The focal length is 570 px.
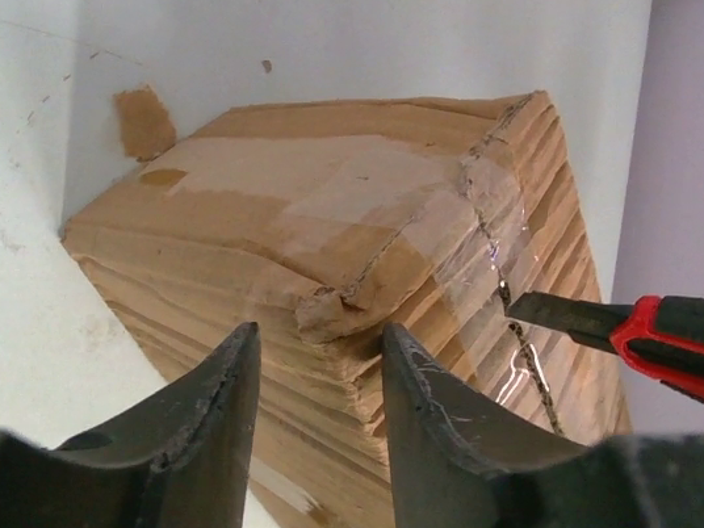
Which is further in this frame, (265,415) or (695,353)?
(265,415)

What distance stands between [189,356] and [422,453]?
18.6 cm

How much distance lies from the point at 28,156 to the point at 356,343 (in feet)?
0.692

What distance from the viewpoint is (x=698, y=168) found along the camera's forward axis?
0.812 m

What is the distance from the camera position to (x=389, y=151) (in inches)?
8.17

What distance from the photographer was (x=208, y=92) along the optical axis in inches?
13.11

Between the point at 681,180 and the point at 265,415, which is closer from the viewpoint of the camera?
the point at 265,415

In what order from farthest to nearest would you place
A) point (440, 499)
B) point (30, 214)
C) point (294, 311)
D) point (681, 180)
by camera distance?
point (681, 180), point (30, 214), point (294, 311), point (440, 499)

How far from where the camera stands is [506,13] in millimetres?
553

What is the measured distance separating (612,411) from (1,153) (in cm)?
30.7

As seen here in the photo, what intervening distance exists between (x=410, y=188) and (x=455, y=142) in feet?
0.099

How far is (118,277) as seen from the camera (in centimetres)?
25.2

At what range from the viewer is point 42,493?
40 mm

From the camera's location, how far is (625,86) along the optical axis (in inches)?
30.66

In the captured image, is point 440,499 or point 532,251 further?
point 532,251

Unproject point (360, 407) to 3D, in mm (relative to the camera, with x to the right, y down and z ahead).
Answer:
(2, 40, 155)

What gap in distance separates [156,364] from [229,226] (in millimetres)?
148

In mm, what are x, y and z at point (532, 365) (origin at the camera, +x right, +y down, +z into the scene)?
(64, 36, 204)

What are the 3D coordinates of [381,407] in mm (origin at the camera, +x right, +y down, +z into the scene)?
(8, 41, 159)

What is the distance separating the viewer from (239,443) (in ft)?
0.358

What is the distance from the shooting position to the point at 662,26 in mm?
862

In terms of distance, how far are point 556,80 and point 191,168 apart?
499 millimetres

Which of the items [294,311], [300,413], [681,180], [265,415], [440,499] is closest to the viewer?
[440,499]
